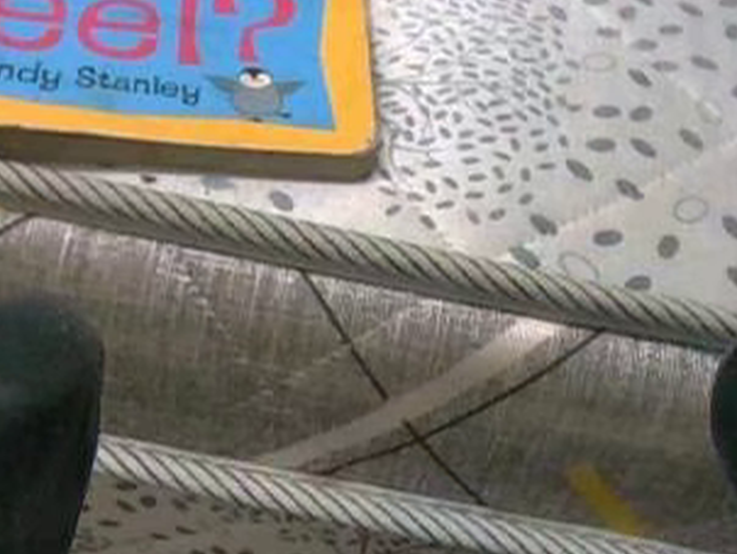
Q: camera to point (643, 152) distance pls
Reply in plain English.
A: Point (643, 152) appears at a camera distance of 292 millimetres.
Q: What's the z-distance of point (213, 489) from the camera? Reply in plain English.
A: Point (213, 489) sits 277 millimetres from the camera.
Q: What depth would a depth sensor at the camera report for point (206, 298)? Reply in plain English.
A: The distance between the camera and point (206, 298) comes out to 256 millimetres.
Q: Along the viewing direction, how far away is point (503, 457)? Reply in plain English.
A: The camera sees point (503, 457) at a depth of 265 millimetres.
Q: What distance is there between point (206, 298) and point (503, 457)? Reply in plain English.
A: As the crow flies, point (206, 298) to point (503, 457) is 90 millimetres.
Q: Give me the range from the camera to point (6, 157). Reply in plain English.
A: Point (6, 157) is at a depth of 262 millimetres.
